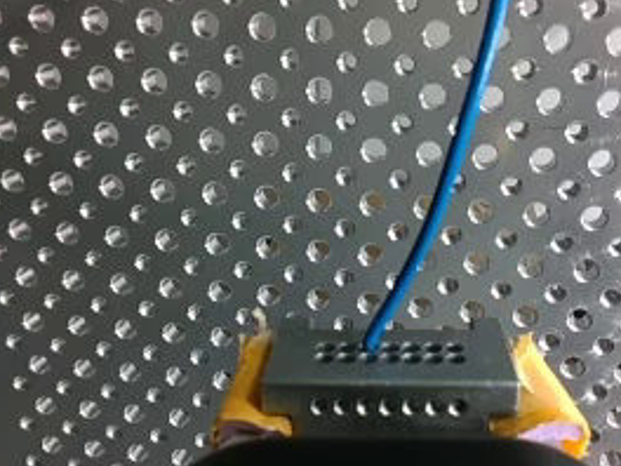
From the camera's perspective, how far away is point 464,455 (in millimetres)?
79

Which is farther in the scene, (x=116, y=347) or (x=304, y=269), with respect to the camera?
(x=116, y=347)

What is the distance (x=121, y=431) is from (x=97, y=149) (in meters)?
0.13

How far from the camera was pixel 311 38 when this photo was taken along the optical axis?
0.25 metres

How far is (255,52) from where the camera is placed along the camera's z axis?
0.829ft

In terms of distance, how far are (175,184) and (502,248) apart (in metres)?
0.12

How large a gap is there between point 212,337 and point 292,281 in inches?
1.72

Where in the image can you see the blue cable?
[455,172]

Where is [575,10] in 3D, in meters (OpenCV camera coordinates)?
(0.086, -0.072, 0.227)

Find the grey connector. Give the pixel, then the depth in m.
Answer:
(391, 368), 0.113 m

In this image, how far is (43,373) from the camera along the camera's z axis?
313 millimetres

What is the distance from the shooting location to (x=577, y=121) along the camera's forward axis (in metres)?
0.24

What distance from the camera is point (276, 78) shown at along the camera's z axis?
0.25m

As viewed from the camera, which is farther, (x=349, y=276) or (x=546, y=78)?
(x=349, y=276)

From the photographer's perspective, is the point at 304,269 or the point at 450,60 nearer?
the point at 450,60

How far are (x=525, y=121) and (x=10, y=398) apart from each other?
24.6 cm

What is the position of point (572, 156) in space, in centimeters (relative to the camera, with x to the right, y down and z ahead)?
(9.1, -2.7, 24.1)

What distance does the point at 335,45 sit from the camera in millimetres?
246

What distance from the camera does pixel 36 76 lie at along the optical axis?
27.2cm
